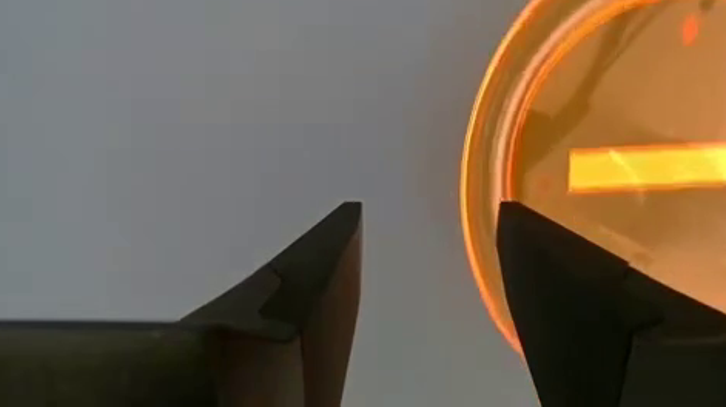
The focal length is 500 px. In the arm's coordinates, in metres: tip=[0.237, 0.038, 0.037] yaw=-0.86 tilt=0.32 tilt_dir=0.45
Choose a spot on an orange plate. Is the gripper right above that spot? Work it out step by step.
Orange plate: at (678, 168)
Where the gripper would land: (402, 188)
Gap right in the image ≈ 0.091 m
Gap up in the image ≈ 0.005 m
Image right, in the arm's axes = (cos(yaw), sin(yaw)) = (cos(-0.86), sin(-0.86)) = (0.652, -0.758)
Image up, in the arm's axes = (-sin(yaw), cos(yaw)) = (0.758, 0.652)
Move = gap right × image right + gap up × image up = 0.091 × (0.652, -0.758) + 0.005 × (0.758, 0.652) = (0.063, -0.066) m
Goal = tip + move = (0.237, 0.038) + (0.063, -0.066) = (0.300, -0.028) m
Distance to move = √(0.063² + (-0.066)²) = 0.091 m
Lined up (within 0.02 m)? 0.091 ≥ 0.02, so no
